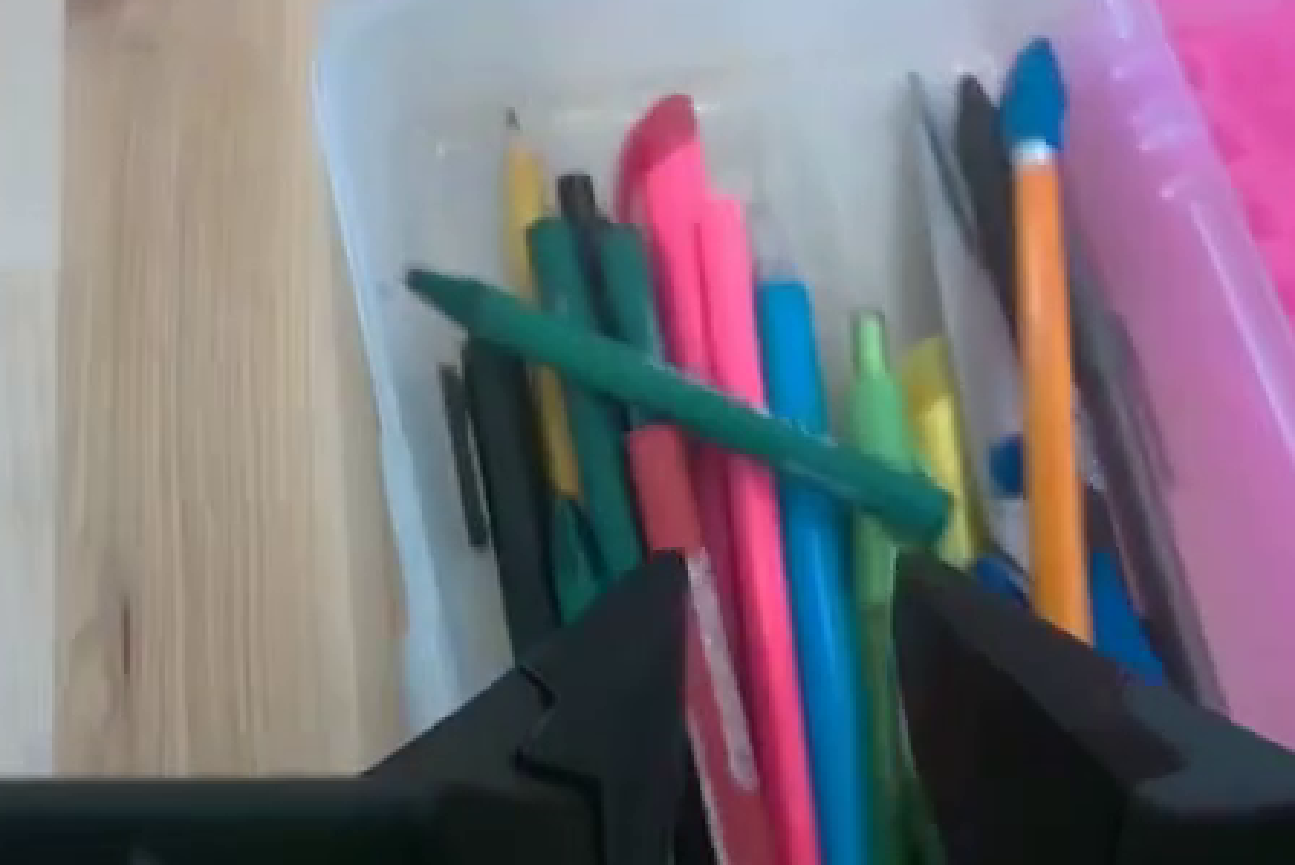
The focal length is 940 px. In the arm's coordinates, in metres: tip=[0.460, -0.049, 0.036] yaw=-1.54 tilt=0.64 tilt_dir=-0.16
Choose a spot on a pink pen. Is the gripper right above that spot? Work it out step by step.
Pink pen: at (773, 684)
Going straight down, the gripper lands at: (748, 607)
Error right in the picture ≈ 0.003 m
Error up in the picture ≈ -0.011 m
Picture right, in the arm's axes = (cos(yaw), sin(yaw)) = (cos(-1.54), sin(-1.54)) = (0.031, -1.000)
Picture up, in the arm's axes = (-sin(yaw), cos(yaw)) = (1.000, 0.031)
Move = error right × picture right + error up × picture up = 0.003 × (0.031, -1.000) + (-0.011) × (1.000, 0.031) = (-0.011, -0.003) m
Goal = tip + move = (0.460, -0.049) + (-0.011, -0.003) = (0.449, -0.052) m
Distance to move = √((-0.011)² + (-0.003)²) = 0.011 m
Lined up (within 0.02 m)? 0.011 < 0.02, so yes
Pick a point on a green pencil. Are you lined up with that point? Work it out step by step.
Green pencil: at (883, 490)
Going straight down, the gripper lands at: (748, 607)
Error right in the picture ≈ 0.019 m
Error up in the picture ≈ 0.016 m
Picture right, in the arm's axes = (cos(yaw), sin(yaw)) = (cos(-1.54), sin(-1.54)) = (0.031, -1.000)
Picture up, in the arm's axes = (-sin(yaw), cos(yaw)) = (1.000, 0.031)
Move = error right × picture right + error up × picture up = 0.019 × (0.031, -1.000) + 0.016 × (1.000, 0.031) = (0.017, -0.019) m
Goal = tip + move = (0.460, -0.049) + (0.017, -0.019) = (0.477, -0.068) m
Distance to move = √(0.017² + (-0.019)²) = 0.025 m
Lined up (within 0.02 m)? 0.025 ≥ 0.02, so no
